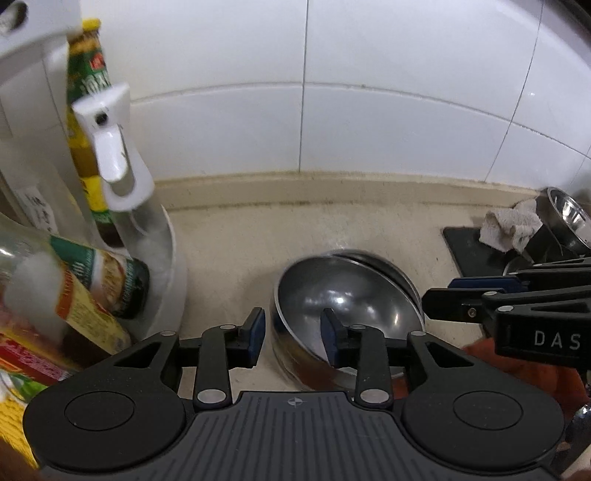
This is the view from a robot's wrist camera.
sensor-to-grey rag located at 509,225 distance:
31.1 cm
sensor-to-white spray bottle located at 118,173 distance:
15.9 cm
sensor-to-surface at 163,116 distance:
27.8 cm
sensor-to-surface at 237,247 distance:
32.6 cm
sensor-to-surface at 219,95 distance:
26.9 cm
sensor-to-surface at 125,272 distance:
20.9 cm
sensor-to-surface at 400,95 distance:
27.5 cm
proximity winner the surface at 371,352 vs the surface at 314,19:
the surface at 371,352
